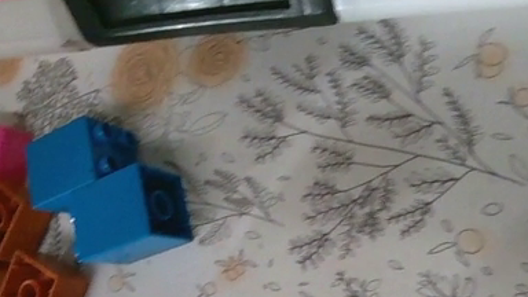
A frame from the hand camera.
[request] Is the horizontal gap from the blue plastic brick @ (87, 149) to the right edge bigger than half the image width? Format: JSON
[reply] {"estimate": "yes"}
[request] Imagine arms parked at each side of the frame. Which arm, right or left, would need to stretch more to reach the blue plastic brick @ (87, 149)? Format: JSON
[reply] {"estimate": "right"}
